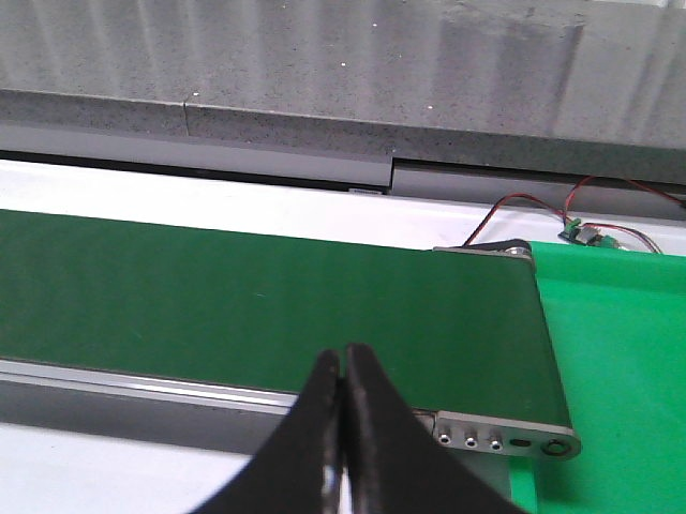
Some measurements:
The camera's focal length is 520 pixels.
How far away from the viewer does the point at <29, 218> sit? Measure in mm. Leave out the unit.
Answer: 404
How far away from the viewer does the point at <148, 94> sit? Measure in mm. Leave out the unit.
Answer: 530
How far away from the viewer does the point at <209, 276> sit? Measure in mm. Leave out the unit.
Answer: 366
